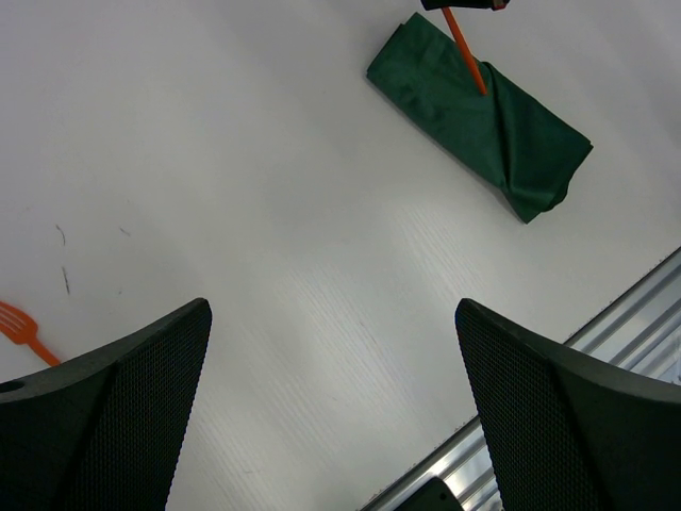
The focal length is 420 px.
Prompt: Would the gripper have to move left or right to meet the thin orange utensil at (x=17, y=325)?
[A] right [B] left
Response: [B]

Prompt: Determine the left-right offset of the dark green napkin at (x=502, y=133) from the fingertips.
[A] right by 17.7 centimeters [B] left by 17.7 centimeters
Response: [A]

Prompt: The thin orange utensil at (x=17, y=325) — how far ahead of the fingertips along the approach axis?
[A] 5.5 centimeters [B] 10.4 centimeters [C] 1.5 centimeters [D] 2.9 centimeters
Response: [B]

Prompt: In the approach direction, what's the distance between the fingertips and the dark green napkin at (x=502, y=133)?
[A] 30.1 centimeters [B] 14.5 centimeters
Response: [A]

